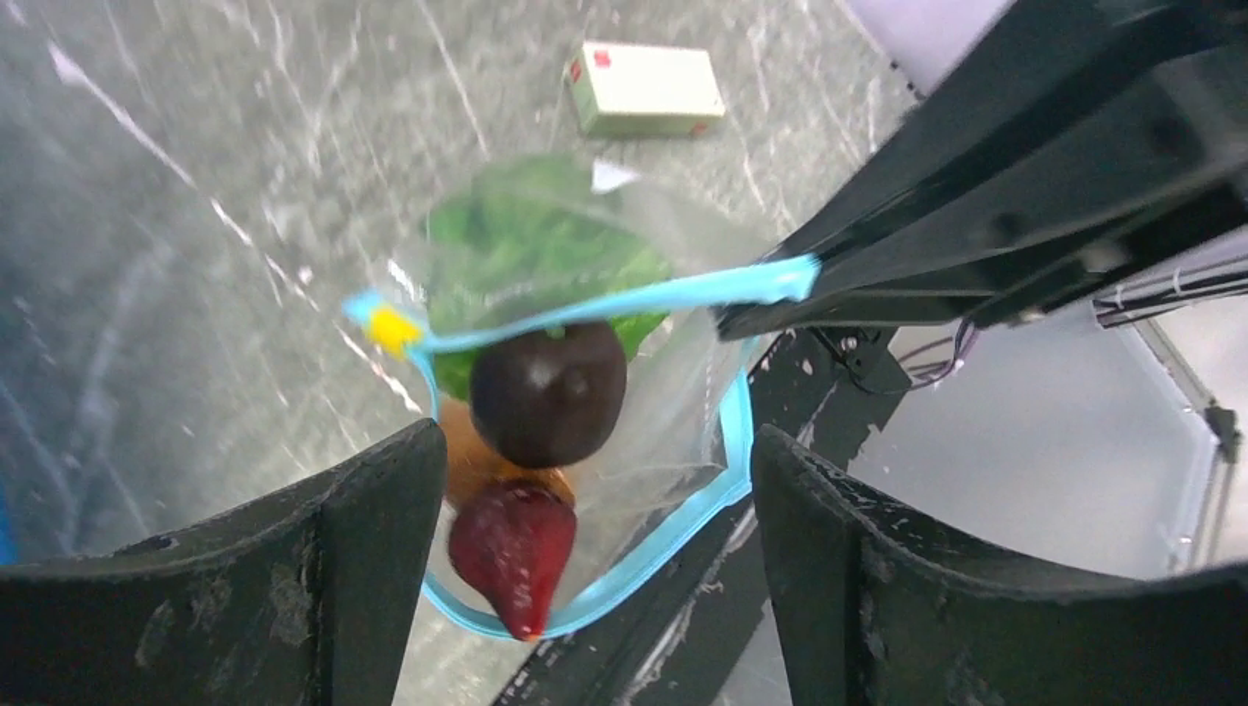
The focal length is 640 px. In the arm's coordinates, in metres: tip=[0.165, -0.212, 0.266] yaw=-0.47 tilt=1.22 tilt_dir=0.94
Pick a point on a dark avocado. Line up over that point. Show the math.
Dark avocado: at (548, 381)
Spot straight below the gripper: (487, 478)
Gap right in the picture ≈ 0.009 m
Gap up in the picture ≈ 0.030 m
Picture right, in the arm's axes = (cos(yaw), sin(yaw)) = (cos(-0.47), sin(-0.47)) = (0.892, -0.453)
Picture up, in the arm's axes = (-sin(yaw), cos(yaw)) = (0.453, 0.892)
Move = gap right × picture right + gap up × picture up = 0.009 × (0.892, -0.453) + 0.030 × (0.453, 0.892) = (0.022, 0.023) m
Goal = tip + move = (0.165, -0.212) + (0.022, 0.023) = (0.187, -0.189) m
Length of the move = √(0.022² + 0.023²) = 0.032 m
Lined up before moving (within 0.02 m)? 0.032 ≥ 0.02, so no
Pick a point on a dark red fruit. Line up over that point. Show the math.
Dark red fruit: at (512, 528)
Spot straight below the gripper: (487, 478)
Gap right in the picture ≈ 0.009 m
Gap up in the picture ≈ -0.019 m
Picture right, in the arm's axes = (cos(yaw), sin(yaw)) = (cos(-0.47), sin(-0.47)) = (0.892, -0.453)
Picture up, in the arm's axes = (-sin(yaw), cos(yaw)) = (0.453, 0.892)
Move = gap right × picture right + gap up × picture up = 0.009 × (0.892, -0.453) + (-0.019) × (0.453, 0.892) = (-0.001, -0.021) m
Goal = tip + move = (0.165, -0.212) + (-0.001, -0.021) = (0.164, -0.233) m
Length of the move = √((-0.001)² + (-0.021)²) = 0.021 m
Lined up before moving (within 0.02 m)? 0.021 ≥ 0.02, so no
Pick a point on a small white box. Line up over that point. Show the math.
Small white box: at (643, 87)
Spot straight below the gripper: (487, 478)
Gap right in the picture ≈ 0.115 m
Gap up in the picture ≈ 0.303 m
Picture right, in the arm's axes = (cos(yaw), sin(yaw)) = (cos(-0.47), sin(-0.47)) = (0.892, -0.453)
Picture up, in the arm's axes = (-sin(yaw), cos(yaw)) = (0.453, 0.892)
Move = gap right × picture right + gap up × picture up = 0.115 × (0.892, -0.453) + 0.303 × (0.453, 0.892) = (0.240, 0.218) m
Goal = tip + move = (0.165, -0.212) + (0.240, 0.218) = (0.405, 0.006) m
Length of the move = √(0.240² + 0.218²) = 0.324 m
Lined up before moving (within 0.02 m)? 0.324 ≥ 0.02, so no
